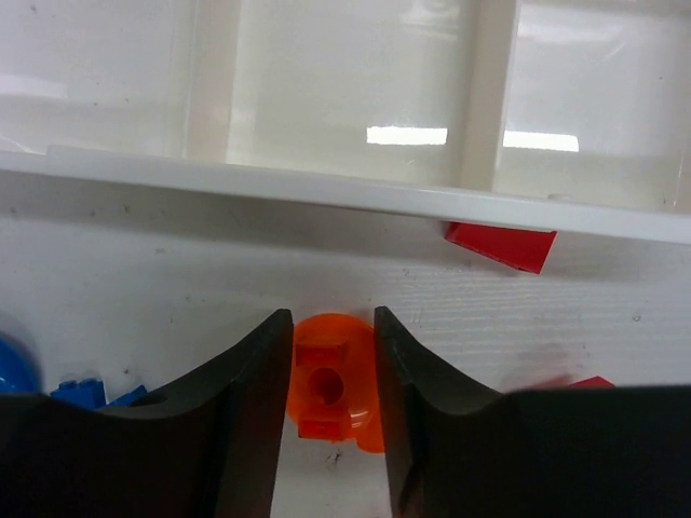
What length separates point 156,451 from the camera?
0.049m

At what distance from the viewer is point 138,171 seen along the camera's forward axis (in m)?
0.097

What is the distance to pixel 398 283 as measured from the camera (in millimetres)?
161

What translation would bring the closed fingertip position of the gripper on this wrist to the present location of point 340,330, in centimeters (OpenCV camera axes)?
(0.3, 0.6, 0.7)

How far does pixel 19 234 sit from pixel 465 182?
0.554ft

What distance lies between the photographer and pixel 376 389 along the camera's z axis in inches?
6.09

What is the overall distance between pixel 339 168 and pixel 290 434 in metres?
0.103

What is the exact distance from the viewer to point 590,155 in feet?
0.507

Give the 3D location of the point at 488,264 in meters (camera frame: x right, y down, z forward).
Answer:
(0.053, 0.001, 0.160)

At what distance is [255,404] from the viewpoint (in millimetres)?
93

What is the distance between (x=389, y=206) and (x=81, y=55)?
136mm

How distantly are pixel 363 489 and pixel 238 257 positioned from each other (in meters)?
0.103

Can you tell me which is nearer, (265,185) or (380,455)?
(265,185)

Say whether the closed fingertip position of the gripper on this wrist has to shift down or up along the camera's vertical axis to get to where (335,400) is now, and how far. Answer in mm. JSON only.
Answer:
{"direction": "down", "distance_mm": 29}

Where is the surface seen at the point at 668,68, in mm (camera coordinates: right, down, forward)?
(116, -70, 152)

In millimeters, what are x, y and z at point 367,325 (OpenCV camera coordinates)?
(7, 24, 160)

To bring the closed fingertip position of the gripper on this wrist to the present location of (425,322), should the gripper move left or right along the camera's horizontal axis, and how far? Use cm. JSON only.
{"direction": "right", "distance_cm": 3.5}

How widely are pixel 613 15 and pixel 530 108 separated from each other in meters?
0.043

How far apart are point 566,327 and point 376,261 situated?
77mm

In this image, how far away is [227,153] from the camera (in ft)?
0.508

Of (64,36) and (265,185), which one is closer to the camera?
(265,185)

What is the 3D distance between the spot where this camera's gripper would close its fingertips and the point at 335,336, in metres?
0.010

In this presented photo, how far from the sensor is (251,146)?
155 millimetres

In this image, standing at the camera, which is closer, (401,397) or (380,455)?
(401,397)

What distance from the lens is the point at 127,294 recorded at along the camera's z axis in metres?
0.162
